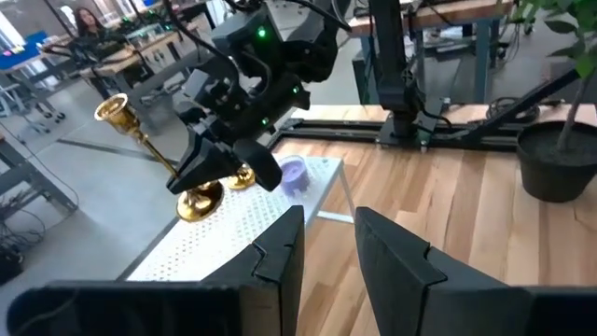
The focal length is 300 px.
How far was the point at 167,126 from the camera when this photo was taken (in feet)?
12.03

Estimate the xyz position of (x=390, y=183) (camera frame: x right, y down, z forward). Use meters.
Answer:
(0.196, 0.028, 0.659)

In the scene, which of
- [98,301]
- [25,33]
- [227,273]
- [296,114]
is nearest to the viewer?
[98,301]

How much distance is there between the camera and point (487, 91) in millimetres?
2297

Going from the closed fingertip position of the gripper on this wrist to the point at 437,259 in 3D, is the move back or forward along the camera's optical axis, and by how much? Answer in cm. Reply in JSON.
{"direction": "back", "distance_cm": 4.3}

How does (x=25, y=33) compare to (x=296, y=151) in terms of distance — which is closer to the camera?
(x=296, y=151)

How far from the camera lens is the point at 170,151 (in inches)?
124.74

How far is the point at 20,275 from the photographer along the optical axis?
2.28 meters

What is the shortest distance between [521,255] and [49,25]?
5.88 meters

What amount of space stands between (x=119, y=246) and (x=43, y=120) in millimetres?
4095

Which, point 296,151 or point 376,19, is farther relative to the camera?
point 296,151

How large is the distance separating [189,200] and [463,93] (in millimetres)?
2383

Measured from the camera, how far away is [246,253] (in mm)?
70

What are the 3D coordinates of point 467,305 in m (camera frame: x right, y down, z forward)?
(0.025, 0.020, 0.045)

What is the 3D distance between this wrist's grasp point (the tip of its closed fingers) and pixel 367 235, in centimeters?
2.3

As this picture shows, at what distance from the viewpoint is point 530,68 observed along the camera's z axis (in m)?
2.36

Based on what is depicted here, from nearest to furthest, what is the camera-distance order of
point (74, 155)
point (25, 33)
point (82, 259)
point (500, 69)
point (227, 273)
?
point (227, 273), point (82, 259), point (500, 69), point (74, 155), point (25, 33)

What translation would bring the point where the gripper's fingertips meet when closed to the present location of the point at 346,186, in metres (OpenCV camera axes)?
(0.073, 0.010, 0.437)

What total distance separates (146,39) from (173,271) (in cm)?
388.7

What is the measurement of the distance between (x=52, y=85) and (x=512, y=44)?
6296 mm

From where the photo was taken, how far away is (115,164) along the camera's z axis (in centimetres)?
335.2

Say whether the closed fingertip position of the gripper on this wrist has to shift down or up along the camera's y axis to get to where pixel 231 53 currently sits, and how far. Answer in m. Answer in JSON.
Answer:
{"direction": "up", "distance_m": 0.153}

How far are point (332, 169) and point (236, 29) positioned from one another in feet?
0.87

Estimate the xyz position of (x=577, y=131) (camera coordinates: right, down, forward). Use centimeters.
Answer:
(46.2, -6.5, 49.8)

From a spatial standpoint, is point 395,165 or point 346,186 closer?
point 346,186

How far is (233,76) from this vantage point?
13.60 inches

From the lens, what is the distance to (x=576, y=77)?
448 millimetres
